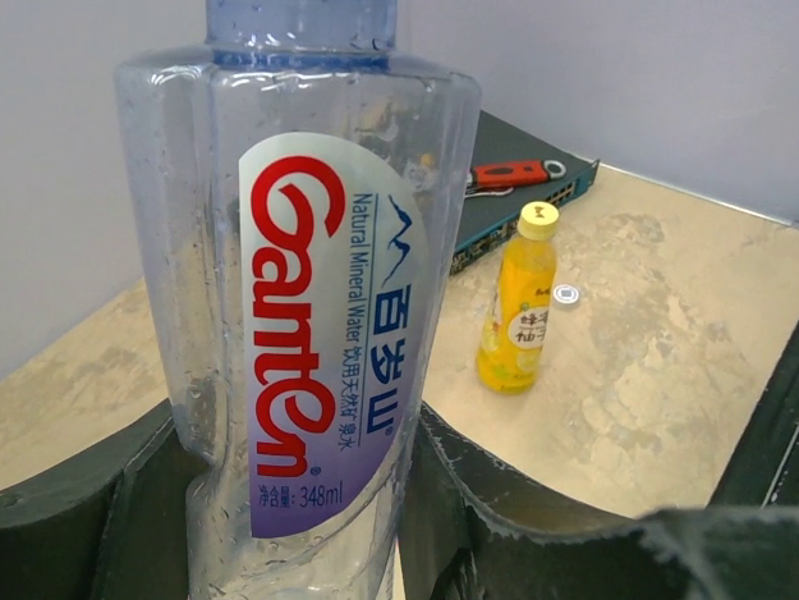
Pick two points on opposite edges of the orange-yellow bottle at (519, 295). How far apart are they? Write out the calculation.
Real size: about 4.7 cm
Edges: (496, 291), (548, 302)
Size in pixels = sqrt((548 - 496)^2 + (302 - 291)^2) = 53 px
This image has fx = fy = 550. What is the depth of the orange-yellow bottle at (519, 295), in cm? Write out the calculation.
Depth = focal length * real size / size in pixels = 550 * 4.7 / 53 = 48.8 cm
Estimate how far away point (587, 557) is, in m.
0.044
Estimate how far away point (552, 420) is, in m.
0.564
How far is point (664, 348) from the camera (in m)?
0.604
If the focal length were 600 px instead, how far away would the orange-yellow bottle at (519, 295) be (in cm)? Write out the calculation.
Depth = focal length * real size / size in pixels = 600 * 4.7 / 53 = 53.2 cm
